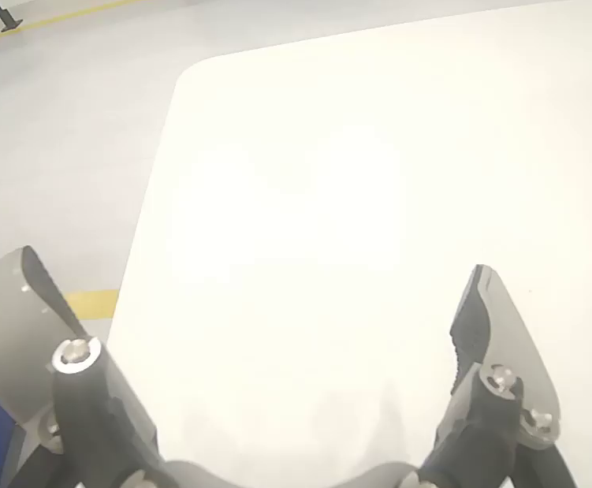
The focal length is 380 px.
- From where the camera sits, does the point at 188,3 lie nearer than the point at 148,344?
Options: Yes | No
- No
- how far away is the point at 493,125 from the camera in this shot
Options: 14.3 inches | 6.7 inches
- 14.3 inches
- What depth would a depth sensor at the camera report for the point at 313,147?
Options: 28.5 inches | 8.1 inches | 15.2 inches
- 15.2 inches
